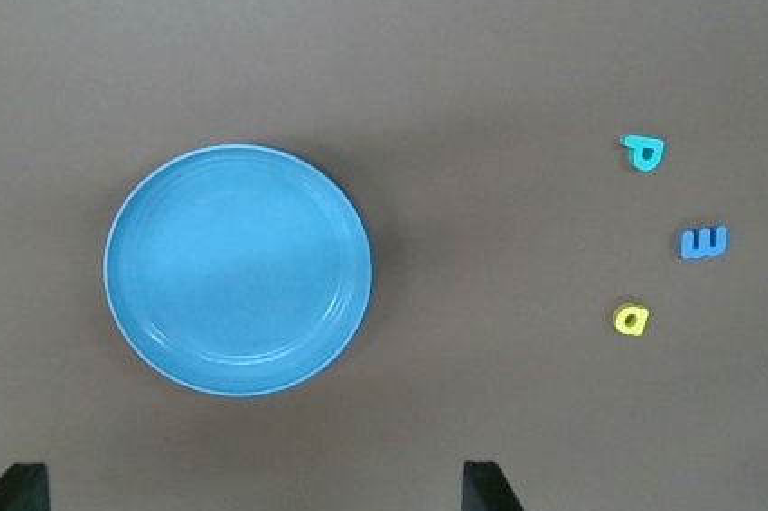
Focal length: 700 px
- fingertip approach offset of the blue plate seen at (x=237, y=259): 372 mm
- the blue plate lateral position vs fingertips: 39 mm to the left
